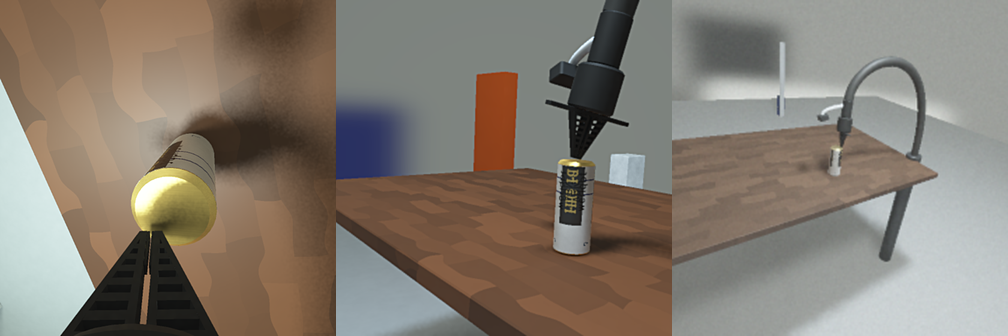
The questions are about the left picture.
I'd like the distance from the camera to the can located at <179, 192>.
12.4cm

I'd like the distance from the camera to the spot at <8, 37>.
25.1cm

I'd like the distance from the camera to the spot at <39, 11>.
23.6cm

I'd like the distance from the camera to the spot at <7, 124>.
122.7cm

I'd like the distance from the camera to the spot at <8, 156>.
129.5cm

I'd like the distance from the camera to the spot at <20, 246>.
151.2cm

